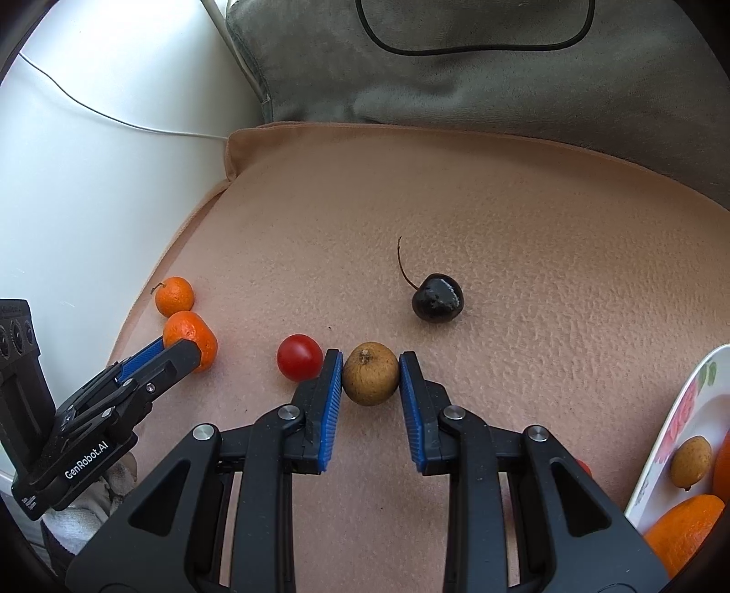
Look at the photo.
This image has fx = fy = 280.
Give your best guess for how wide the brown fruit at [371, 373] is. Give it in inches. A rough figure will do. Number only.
1
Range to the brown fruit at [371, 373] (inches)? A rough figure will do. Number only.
4
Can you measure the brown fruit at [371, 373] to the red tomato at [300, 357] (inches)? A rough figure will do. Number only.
2
